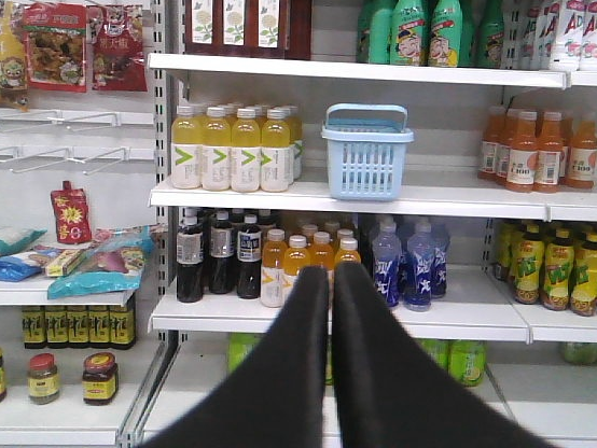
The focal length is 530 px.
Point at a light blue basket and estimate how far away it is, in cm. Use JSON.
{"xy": [366, 151], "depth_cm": 110.7}
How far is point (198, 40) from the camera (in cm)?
112.5
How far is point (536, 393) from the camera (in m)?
1.388
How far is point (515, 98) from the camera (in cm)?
148.1
